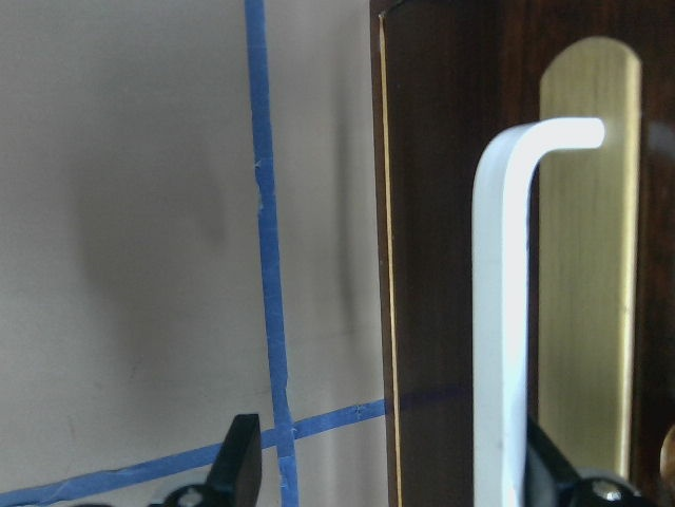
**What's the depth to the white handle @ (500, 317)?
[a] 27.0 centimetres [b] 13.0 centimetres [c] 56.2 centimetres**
[b]

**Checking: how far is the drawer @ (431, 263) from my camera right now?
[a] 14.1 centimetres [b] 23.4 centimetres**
[b]

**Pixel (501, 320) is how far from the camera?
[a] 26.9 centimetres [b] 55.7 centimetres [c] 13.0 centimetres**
[c]

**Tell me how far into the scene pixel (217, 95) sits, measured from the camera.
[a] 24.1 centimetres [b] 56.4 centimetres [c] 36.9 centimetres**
[a]

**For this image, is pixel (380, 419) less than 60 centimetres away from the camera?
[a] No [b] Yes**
[b]

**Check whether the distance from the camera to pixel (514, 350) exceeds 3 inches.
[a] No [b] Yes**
[b]

